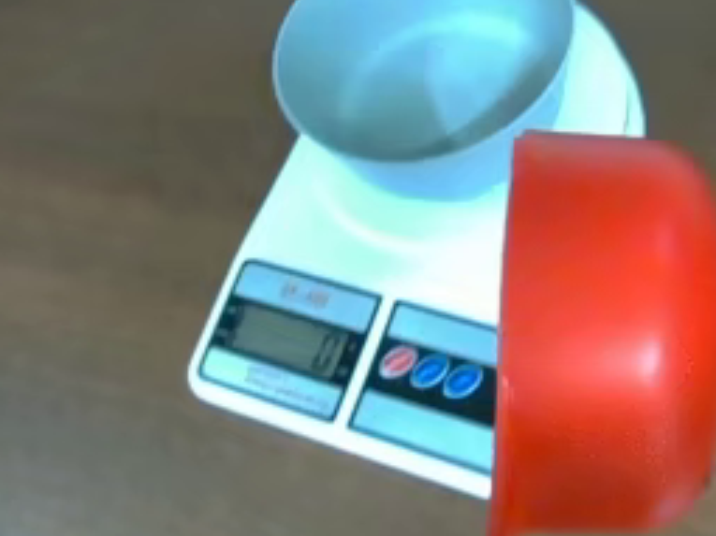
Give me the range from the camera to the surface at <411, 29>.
16.2 inches or so.

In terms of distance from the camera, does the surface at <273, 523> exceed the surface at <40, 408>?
no

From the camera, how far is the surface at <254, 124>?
The depth is 18.8 inches.

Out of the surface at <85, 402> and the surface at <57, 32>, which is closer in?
That would be the surface at <85, 402>.

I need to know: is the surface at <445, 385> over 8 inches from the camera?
yes

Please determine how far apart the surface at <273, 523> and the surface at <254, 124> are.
They're about 8.0 inches apart.

